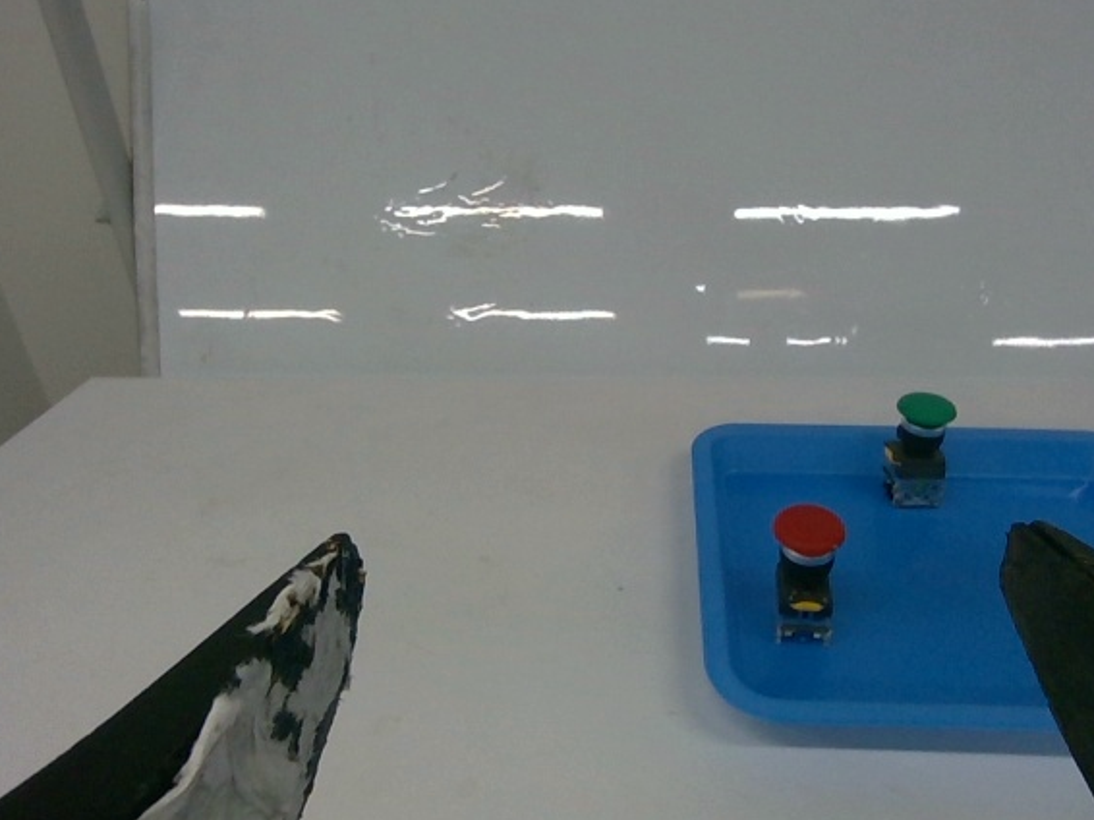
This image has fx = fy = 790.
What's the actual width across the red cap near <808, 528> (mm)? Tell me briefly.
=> About 37 mm.
